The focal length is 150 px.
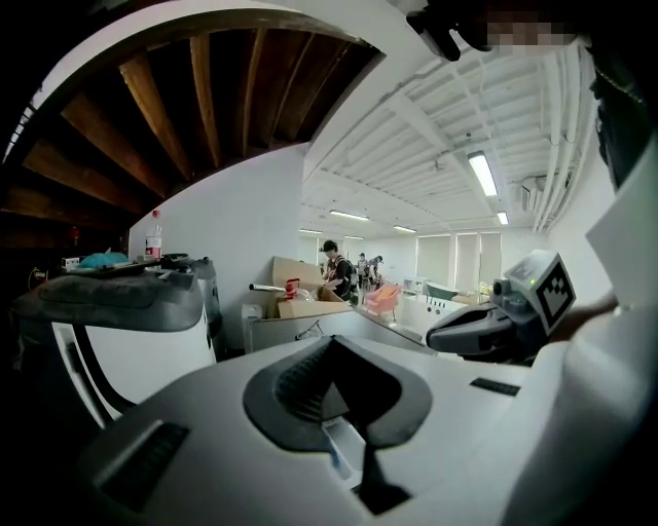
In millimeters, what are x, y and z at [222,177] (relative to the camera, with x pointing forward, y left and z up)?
(1222, 1051, 833)

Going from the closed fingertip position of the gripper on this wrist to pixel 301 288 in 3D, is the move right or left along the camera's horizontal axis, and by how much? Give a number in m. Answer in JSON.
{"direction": "left", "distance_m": 0.302}

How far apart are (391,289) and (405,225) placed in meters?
2.853

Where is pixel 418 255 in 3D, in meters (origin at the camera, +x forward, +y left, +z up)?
(5.716, -3.583, 0.269)

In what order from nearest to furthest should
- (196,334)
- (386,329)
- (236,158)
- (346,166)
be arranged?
(196,334) → (386,329) → (236,158) → (346,166)

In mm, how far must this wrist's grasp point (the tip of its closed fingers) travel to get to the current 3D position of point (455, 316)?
184

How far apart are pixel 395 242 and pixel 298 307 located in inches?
240.16

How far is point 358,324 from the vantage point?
0.720 meters

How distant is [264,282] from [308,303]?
2.652 ft

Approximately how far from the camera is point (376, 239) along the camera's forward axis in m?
6.614

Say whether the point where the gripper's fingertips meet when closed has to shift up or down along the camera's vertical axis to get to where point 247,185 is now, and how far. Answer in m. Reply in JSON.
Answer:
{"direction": "up", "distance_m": 0.838}

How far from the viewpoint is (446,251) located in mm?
5007

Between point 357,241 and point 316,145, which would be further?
point 357,241

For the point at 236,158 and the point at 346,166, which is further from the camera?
the point at 346,166

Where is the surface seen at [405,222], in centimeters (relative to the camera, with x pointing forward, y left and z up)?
(501.2, -265.1, 139.1)

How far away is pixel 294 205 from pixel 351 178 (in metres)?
1.620

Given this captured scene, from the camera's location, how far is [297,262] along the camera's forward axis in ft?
5.737

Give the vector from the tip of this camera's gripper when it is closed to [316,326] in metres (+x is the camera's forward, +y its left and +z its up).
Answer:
(0.556, 0.070, -0.238)

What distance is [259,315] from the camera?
1.134 metres

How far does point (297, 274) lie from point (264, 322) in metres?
0.996

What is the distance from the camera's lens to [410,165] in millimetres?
2039

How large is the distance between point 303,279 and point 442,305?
2.887 meters

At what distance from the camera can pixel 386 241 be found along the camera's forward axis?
640.1 cm

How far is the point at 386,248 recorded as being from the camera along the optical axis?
6.375m

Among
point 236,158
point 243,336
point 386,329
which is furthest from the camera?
point 243,336

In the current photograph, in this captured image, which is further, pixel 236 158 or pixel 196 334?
pixel 236 158

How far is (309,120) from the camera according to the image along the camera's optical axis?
50.70 inches
